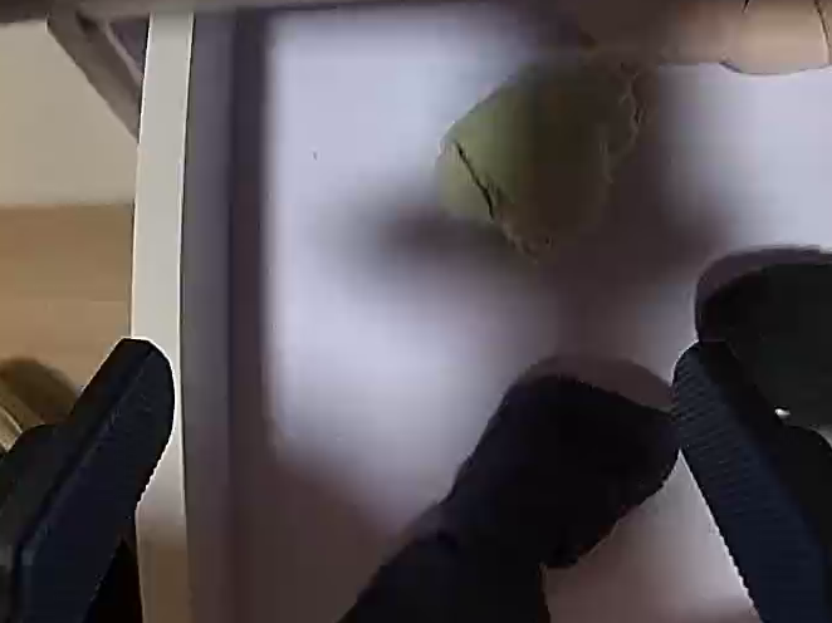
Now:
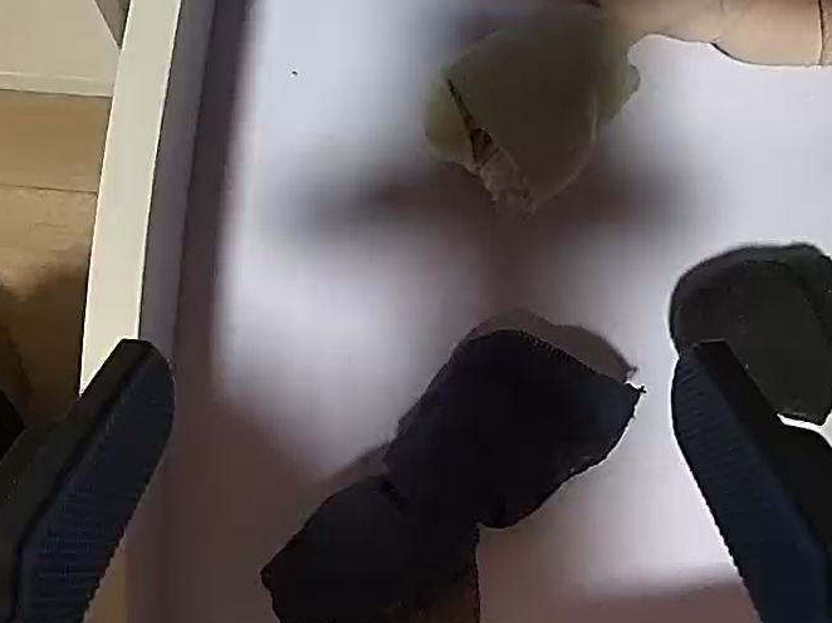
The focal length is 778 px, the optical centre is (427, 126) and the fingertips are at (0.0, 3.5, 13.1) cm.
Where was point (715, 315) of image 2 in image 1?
[747, 329]
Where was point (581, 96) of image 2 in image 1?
[588, 135]
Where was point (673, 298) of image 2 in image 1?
[696, 316]
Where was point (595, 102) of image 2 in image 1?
[604, 138]
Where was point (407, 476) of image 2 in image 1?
[464, 523]
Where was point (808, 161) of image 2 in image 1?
out of view
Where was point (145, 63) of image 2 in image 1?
[160, 162]
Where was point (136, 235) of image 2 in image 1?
[169, 317]
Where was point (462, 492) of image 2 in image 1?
[522, 535]
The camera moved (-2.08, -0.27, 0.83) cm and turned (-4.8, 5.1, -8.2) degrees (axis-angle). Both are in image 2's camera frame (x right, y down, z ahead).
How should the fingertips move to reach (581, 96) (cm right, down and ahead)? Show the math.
Same point in image 1: (588, 135)
Lens distortion: small
With the camera's turn undone = (588, 135) rotated by (4.8, -5.1, 8.2) degrees = (519, 88)
Disparity in x = 519 − 581 = -62 px
Pixels from centre = 519 − 427 = 92 px
Depth = (focal length × move right − pixels from centre × move ahead) / disparity = (778 × (-2.08) − 92 × 0.83) / (-62) = (-1618.24 − 76.36) / (-62) = -1694.6 / (-62) = 27.3 cm
Right of the camera = (x − centre x) × depth / focal length = (581 − 427) × 27.3 / 778 = 5.4 cm
Down from the camera = (y − centre y) × depth / focal length = (96 − 126) × 27.3 / 778 = -1.1 cm
From the fingertips = (right, down, depth) − fingertips = (5.4, -1.1, 27.3) − (0.0, 3.5, 13.1) = (5.4, -4.6, 14.2) cm
Would closing now pinch that exact spot? no
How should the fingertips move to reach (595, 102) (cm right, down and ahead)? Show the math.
Same point in image 1: (604, 138)
Lens distortion: small
With the camera's turn undone = (604, 138) rotated by (4.8, -5.1, 8.2) degrees = (534, 93)
Disparity in x = 534 − 595 = -61 px
Pixels from centre = 534 − 427 = 107 px
Depth = (focal length × move right − pixels from centre × move ahead) / disparity = (778 × (-2.08) − 107 × 0.83) / (-61) = (-1618.24 − 88.81) / (-61) = -1707.05 / (-61) = 28.0 cm
Right of the camera = (x − centre x) × depth / focal length = (595 − 427) × 28.0 / 778 = 6.0 cm
Down from the camera = (y − centre y) × depth / focal length = (102 − 126) × 28.0 / 778 = -0.9 cm
From the fingertips = (right, down, depth) − fingertips = (6.0, -0.9, 28.0) − (0.0, 3.5, 13.1) = (6.0, -4.4, 14.9) cm
Would closing now pinch that exact spot? no
